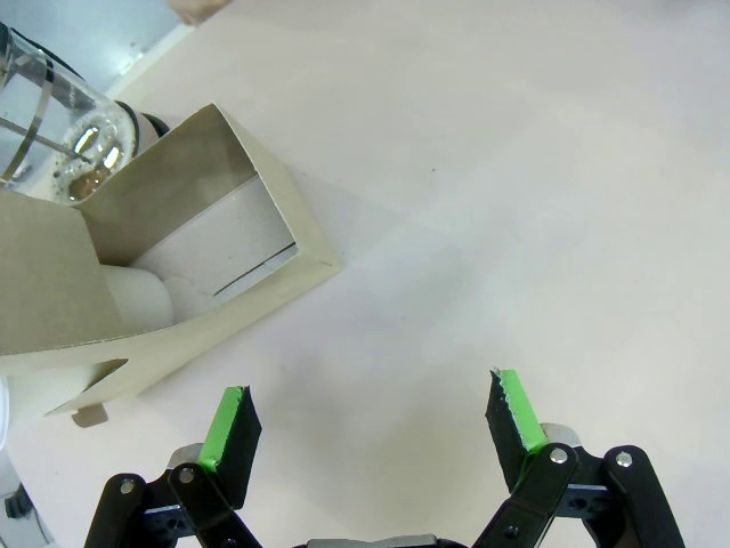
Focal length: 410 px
(1) Which of the brown cardboard carrier seen at (193,247) and the surface at (609,218) is the camera farther from?
Solution: the brown cardboard carrier seen at (193,247)
(2) Would the surface at (543,510) be farther from the viewpoint than the surface at (201,433)?
Solution: no
(3) Which is nearer to us in this shot, the surface at (388,172) or the surface at (49,325)?
Solution: the surface at (49,325)
(4) i need the depth for the surface at (406,75)
(in cm) No need to be exact. Don't use digits.
Solution: twenty-five centimetres
(5) Where along the depth axis is the surface at (656,21), counting from the camera? (in cm) No need to be exact. Don't use digits.
Solution: twenty-two centimetres
(6) How far off is the surface at (656,21) from the surface at (543,510)? (in cm) No need to be exact. Don't use digits.
Solution: thirty-six centimetres
